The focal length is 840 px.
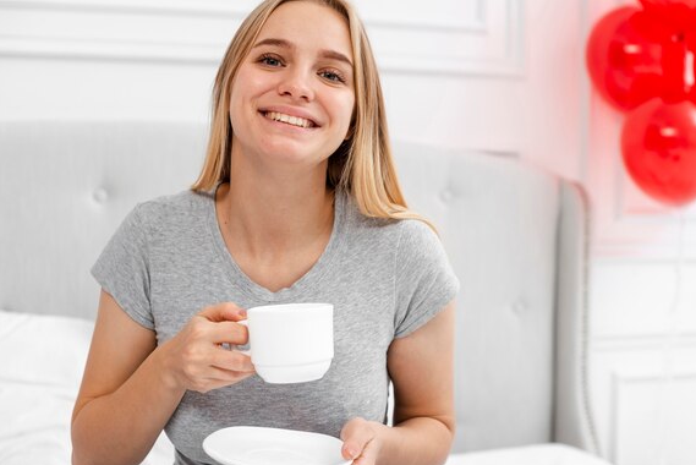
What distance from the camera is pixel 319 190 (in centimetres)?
120

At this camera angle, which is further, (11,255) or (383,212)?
(11,255)

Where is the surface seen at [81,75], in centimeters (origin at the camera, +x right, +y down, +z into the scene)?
(-55, -32, 175)

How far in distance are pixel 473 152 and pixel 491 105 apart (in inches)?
5.2

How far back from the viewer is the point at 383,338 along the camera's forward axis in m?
1.14

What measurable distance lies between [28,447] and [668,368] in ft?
5.21

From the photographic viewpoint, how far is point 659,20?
6.15 ft

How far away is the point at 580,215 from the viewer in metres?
1.90

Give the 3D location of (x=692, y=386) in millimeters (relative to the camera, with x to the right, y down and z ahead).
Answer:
(931, 415, 2265)

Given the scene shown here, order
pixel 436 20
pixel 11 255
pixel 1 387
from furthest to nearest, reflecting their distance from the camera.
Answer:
pixel 436 20 → pixel 11 255 → pixel 1 387

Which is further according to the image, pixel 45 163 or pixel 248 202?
pixel 45 163

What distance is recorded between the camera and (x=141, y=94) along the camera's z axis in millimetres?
1791

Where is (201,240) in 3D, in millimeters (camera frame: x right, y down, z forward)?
(-198, 11, 1141)

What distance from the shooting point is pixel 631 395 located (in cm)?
221

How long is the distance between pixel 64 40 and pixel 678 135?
1.29 meters

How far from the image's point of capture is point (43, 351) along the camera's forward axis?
56.7 inches

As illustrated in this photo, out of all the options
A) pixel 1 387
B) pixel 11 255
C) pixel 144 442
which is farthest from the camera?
pixel 11 255

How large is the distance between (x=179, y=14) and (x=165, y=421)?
3.34 feet

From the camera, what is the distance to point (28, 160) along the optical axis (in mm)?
1662

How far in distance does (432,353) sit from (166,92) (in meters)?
0.93

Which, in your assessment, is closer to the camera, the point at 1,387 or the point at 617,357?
the point at 1,387

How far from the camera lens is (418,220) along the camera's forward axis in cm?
121

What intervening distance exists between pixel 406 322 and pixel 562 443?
3.11 feet
